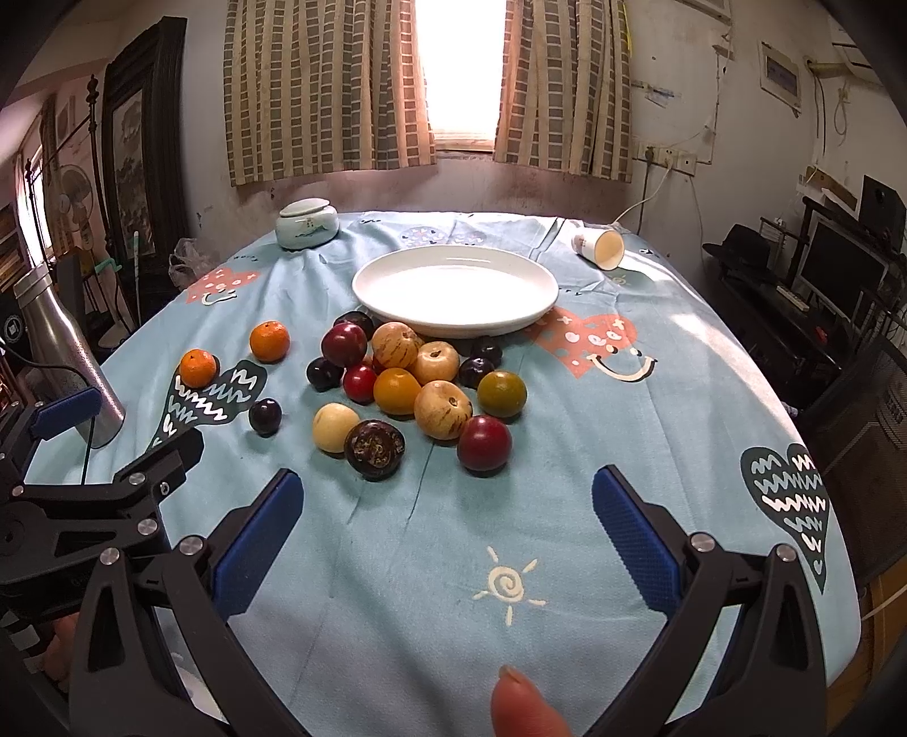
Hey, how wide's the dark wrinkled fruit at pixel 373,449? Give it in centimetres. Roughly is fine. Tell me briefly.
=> About 4 cm across.
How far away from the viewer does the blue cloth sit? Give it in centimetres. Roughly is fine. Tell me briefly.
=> Roughly 15 cm from the viewpoint.
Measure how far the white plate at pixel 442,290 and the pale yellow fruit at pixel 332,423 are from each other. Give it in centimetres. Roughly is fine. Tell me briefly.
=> Roughly 27 cm in a straight line.
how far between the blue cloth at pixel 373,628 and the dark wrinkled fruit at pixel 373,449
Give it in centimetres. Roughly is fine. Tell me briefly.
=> ~12 cm
